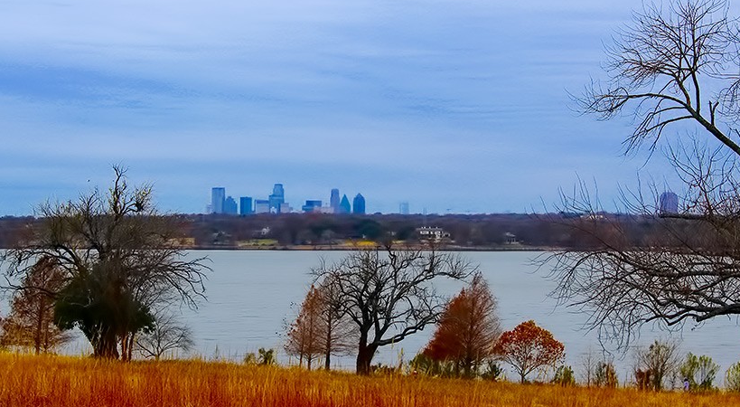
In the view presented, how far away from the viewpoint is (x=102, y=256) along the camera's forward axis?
3175 cm

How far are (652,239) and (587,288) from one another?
113 cm

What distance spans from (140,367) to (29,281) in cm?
2408

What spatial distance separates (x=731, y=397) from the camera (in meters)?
21.3

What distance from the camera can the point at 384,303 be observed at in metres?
37.8

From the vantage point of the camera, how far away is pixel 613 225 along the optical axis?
12.3 metres

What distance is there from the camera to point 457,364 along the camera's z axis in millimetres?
37257

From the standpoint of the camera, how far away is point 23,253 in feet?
106

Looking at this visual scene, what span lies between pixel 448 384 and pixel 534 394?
6.19ft

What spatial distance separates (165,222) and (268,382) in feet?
85.2

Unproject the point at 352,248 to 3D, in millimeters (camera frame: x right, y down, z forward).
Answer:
(-942, 2450, 48533)

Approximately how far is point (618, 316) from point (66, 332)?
183ft

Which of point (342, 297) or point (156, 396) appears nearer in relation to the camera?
point (156, 396)

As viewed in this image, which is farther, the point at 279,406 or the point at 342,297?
the point at 342,297

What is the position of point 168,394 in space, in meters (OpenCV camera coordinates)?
(-2.11, 2.00, 9.21)

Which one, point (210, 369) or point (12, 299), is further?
point (12, 299)

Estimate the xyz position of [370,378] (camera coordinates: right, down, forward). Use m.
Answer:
(0.00, 3.50, 17.74)

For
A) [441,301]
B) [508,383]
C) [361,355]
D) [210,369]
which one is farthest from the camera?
[441,301]

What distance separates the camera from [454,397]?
11.8 meters

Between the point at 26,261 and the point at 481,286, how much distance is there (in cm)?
3310

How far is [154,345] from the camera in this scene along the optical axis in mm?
49870

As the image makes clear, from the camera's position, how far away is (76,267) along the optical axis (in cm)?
3270

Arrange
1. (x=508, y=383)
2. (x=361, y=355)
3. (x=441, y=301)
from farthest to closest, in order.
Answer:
(x=441, y=301) → (x=361, y=355) → (x=508, y=383)
